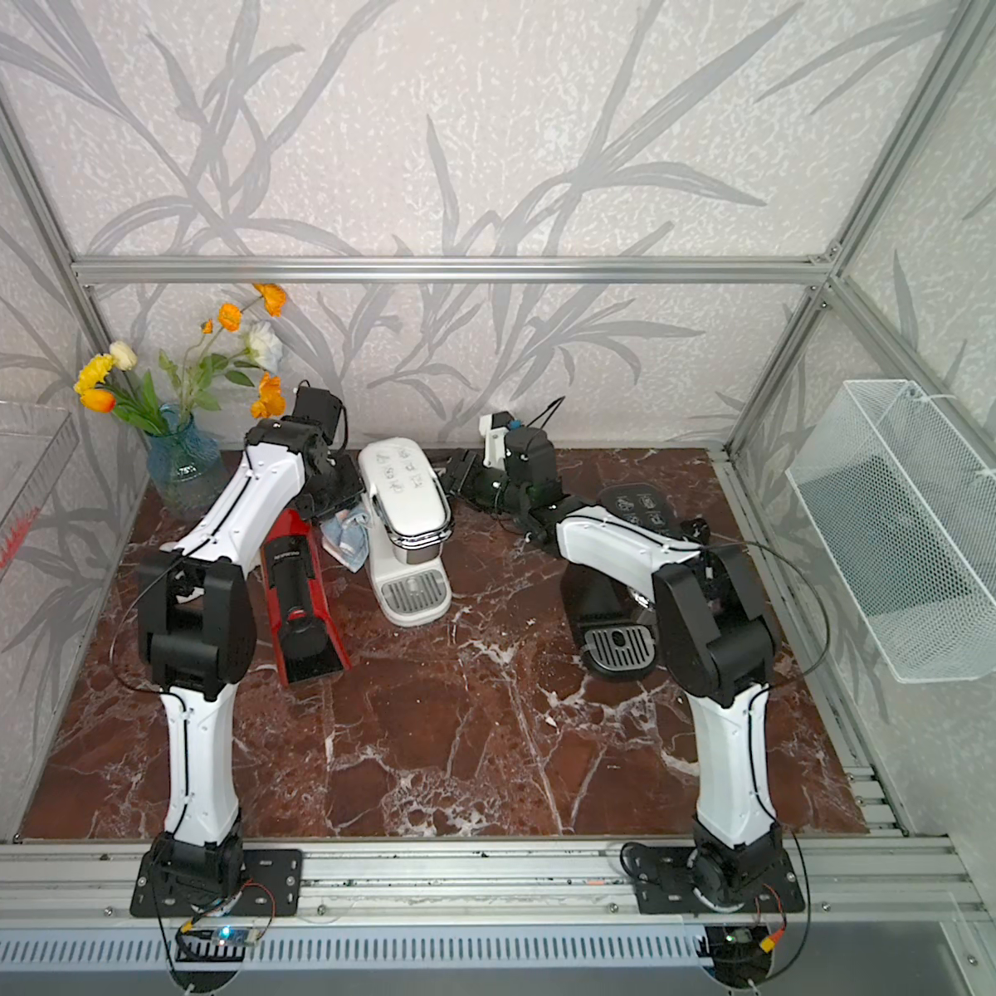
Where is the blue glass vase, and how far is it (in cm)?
(175, 457), 105.1 cm
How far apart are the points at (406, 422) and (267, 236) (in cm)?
43.7
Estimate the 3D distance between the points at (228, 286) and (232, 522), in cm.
56.9
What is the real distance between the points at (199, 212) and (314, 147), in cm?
20.4
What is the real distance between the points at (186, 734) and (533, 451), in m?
0.497
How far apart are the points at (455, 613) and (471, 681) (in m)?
0.117
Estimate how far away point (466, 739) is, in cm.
86.8
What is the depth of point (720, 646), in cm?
56.4
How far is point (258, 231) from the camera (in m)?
0.934
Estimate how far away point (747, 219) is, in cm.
92.7
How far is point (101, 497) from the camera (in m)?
1.102
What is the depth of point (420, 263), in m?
0.970
